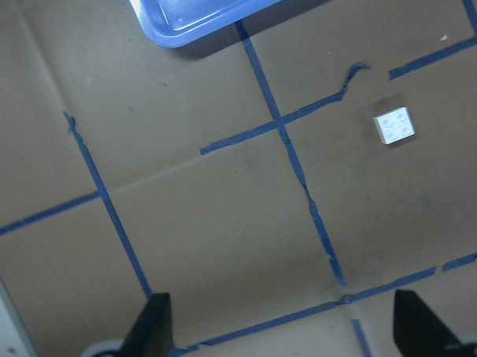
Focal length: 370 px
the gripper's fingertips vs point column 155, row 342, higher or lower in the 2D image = higher
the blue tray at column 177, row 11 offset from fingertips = left 102 millimetres; up 211 millimetres; forward 293 millimetres
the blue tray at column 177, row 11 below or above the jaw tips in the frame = above
